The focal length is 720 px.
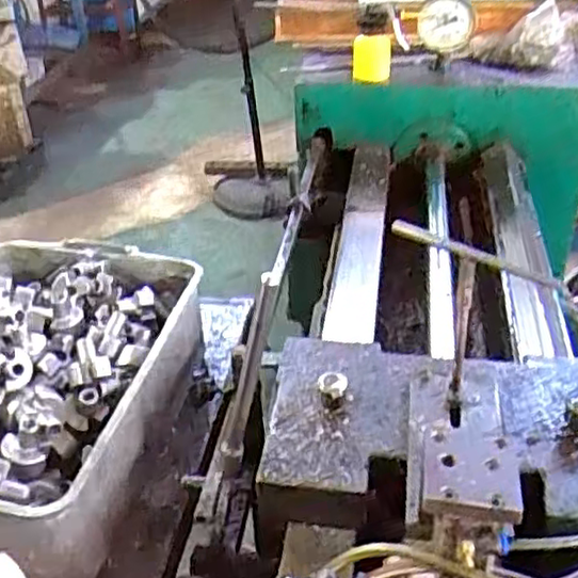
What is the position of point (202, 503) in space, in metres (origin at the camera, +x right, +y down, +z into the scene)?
(-0.077, 0.189, 0.645)

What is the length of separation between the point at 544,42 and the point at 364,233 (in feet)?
1.650

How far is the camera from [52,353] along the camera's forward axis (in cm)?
74.5

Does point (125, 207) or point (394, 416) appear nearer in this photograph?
point (394, 416)

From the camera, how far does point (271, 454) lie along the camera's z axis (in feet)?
2.101

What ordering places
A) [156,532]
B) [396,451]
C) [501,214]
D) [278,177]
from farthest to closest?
[278,177], [501,214], [156,532], [396,451]

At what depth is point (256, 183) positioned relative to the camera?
8.680 feet

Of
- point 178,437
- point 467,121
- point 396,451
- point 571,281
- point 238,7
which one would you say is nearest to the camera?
point 396,451

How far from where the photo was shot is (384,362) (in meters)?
0.737

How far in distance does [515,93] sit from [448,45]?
15.0 cm

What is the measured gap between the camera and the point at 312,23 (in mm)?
1439

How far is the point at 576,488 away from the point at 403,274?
482mm

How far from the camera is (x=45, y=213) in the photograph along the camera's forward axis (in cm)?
277.4

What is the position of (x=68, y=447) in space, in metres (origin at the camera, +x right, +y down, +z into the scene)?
(-0.213, 0.153, 0.698)

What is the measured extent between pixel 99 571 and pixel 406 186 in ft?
2.696

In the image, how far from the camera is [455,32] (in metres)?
1.233

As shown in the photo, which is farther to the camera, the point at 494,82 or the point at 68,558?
the point at 494,82

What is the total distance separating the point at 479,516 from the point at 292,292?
3.262 feet

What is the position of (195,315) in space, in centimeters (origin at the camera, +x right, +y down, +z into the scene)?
(-11.6, 3.2, 89.5)

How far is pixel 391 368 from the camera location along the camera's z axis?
731mm

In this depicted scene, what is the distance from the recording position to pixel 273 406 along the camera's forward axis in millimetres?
697

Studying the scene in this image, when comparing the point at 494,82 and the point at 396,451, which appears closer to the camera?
the point at 396,451

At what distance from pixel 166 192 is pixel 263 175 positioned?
424 millimetres
